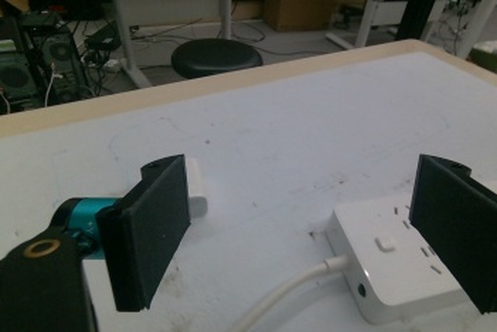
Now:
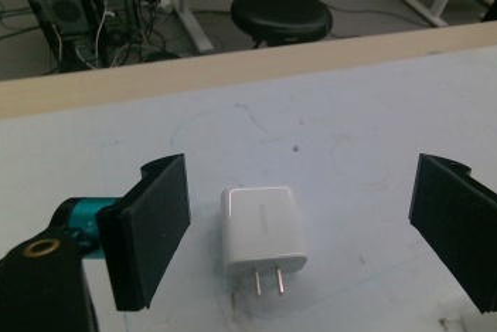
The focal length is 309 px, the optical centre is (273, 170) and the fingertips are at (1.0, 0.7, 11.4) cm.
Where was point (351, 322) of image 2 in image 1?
[245, 241]
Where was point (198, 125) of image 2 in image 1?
[131, 134]
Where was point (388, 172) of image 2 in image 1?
[278, 149]
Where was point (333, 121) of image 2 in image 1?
[237, 121]
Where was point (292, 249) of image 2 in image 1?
[194, 192]
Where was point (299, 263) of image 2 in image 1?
[202, 204]
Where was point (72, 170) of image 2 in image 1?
[29, 173]
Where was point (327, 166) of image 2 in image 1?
[231, 150]
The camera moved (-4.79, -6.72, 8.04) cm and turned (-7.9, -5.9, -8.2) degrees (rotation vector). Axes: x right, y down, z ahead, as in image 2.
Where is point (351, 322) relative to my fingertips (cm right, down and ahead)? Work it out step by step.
Same point in image 1: (245, 241)
Lens distortion: small
Without the rotation = (245, 241) rotated by (7.9, 5.9, 8.2) degrees = (271, 195)
Parallax in y = 195 - 322 = -127 px
Pixels from centre = 195 - 170 = 25 px
Depth = (focal length × move down - pixels from centre × move ahead) / parallax = (309 × (-6.72) - 25 × 8.04) / (-127) = (-2076.48 - 201) / (-127) = -2277.48 / (-127) = 17.9 cm
Right of the camera ≈ 4.6 cm
Down from the camera ≈ 8.9 cm
Offset = (right, down, depth) - fingertips = (4.6, 8.9, 17.9) - (1.0, 0.7, 11.4) = (3.6, 8.2, 6.5) cm
Between the fingers? no
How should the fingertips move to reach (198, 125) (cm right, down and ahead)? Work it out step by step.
Same point in image 1: (131, 134)
Lens distortion: small
Without the rotation = (131, 134) rotated by (7.9, 5.9, 8.2) degrees = (174, 75)
Parallax in y = 75 - 125 = -50 px
Pixels from centre = 75 - 170 = -95 px
Depth = (focal length × move down - pixels from centre × move ahead) / parallax = (309 × (-6.72) - (-95) × 8.04) / (-50) = (-2076.48 - (-763.8)) / (-50) = -1312.68 / (-50) = 26.3 cm
Right of the camera = (x - centre x) × depth / focal length = (198 - 273) × 26.3 / 309 = -6.4 cm
Down from the camera = (y - centre y) × depth / focal length = (125 - 170) × 26.3 / 309 = -3.8 cm
Offset = (right, down, depth) - fingertips = (-6.4, -3.8, 26.3) - (1.0, 0.7, 11.4) = (-7.4, -4.5, 14.9) cm
Between the fingers? no
